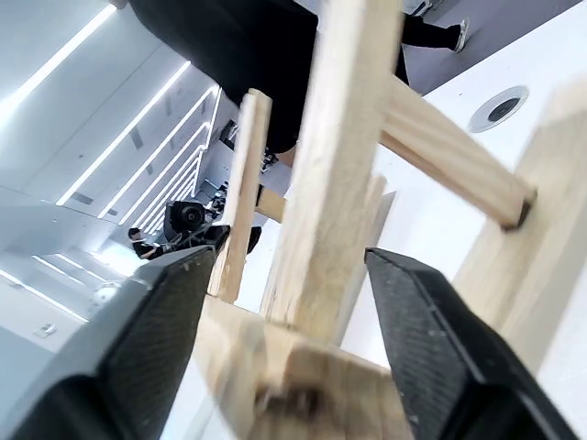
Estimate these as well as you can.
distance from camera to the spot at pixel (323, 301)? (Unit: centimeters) 9.4 cm
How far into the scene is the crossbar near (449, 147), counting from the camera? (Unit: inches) 5.9 in
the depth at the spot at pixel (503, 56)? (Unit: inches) 13.3 in
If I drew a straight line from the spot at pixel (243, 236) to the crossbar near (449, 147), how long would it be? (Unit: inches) 7.0 in
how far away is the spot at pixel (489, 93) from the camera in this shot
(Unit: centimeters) 31.2 cm
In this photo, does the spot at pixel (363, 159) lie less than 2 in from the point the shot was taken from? no
